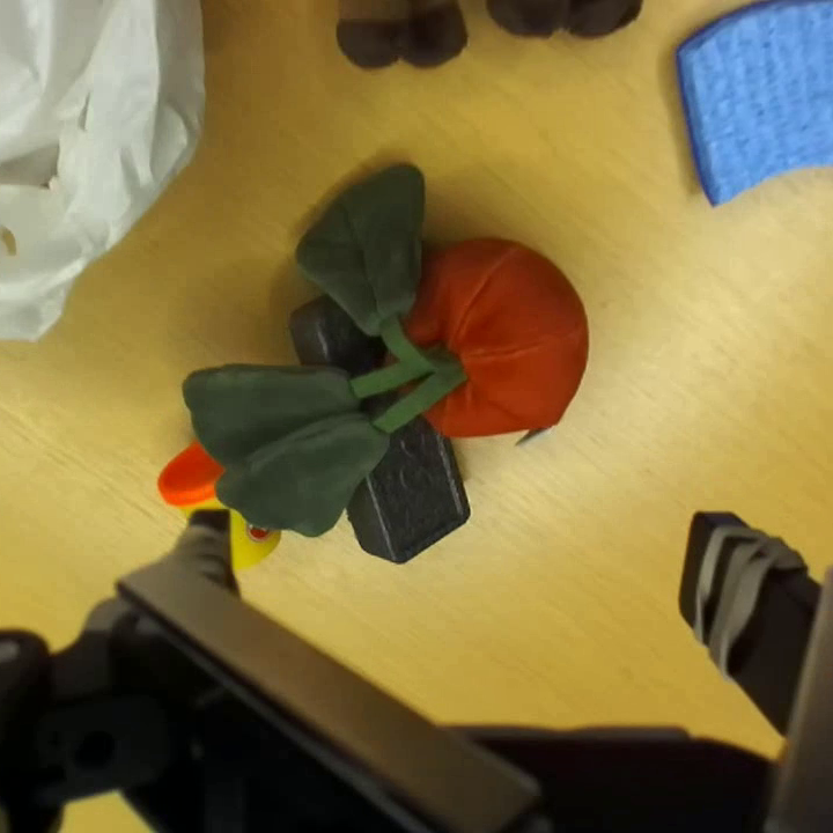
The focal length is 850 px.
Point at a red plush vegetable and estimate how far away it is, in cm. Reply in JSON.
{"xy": [500, 308], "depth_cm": 33.9}
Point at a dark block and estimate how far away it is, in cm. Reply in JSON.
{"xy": [407, 507], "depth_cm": 39.7}
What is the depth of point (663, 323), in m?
0.378
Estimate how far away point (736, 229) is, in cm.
35.8
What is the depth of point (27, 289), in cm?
33.1
